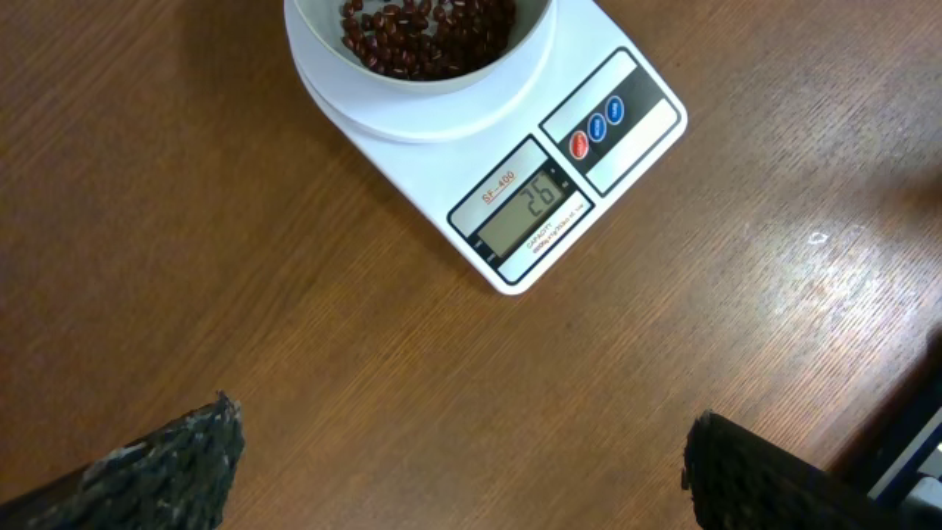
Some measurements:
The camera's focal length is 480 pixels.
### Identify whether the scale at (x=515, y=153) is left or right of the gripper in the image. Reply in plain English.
Right, as far as I can tell.

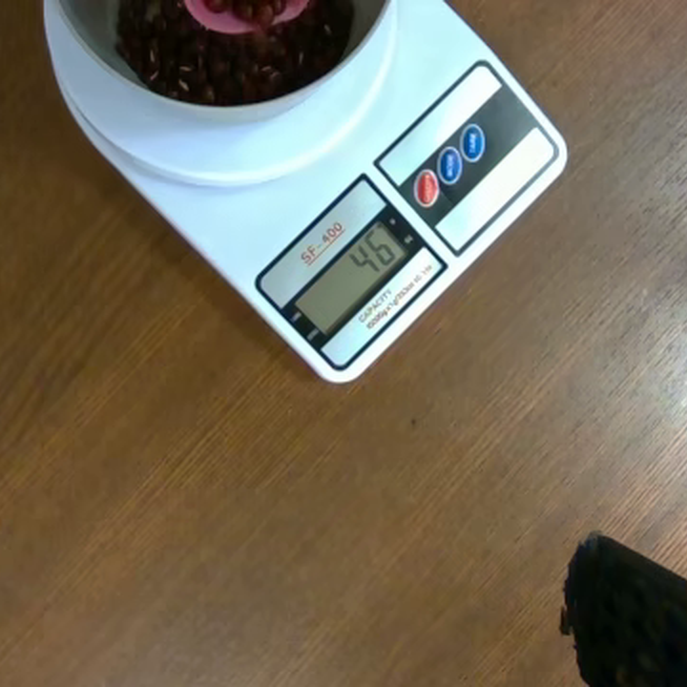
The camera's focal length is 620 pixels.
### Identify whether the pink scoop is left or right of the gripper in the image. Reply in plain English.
Left, as far as I can tell.

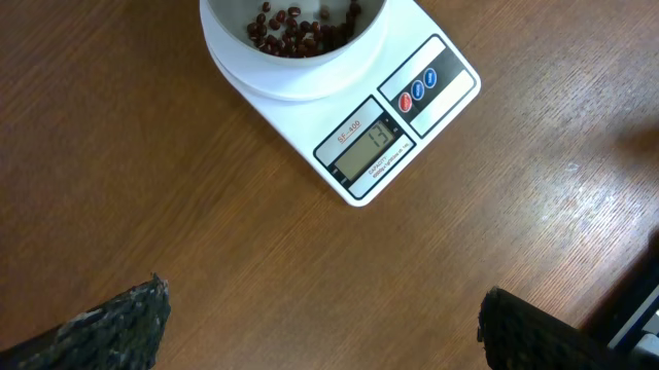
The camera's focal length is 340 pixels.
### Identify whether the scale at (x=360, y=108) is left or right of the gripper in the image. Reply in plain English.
Right, as far as I can tell.

